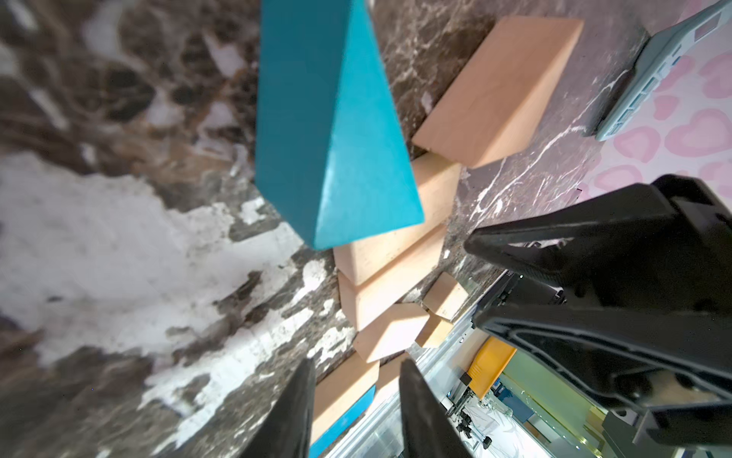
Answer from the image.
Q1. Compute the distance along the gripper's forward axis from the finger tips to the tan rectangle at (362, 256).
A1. 1.5 cm

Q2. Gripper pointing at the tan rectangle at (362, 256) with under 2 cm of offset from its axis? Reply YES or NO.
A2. NO

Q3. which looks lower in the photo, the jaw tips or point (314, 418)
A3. point (314, 418)

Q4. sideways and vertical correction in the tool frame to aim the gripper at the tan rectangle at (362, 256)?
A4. 0.1 cm right, 3.9 cm up

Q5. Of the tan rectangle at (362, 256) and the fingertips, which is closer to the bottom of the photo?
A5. the fingertips

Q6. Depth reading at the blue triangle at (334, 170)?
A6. 4.4 cm

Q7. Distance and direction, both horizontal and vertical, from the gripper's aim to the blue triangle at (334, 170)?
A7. 0.4 cm left, 7.6 cm up

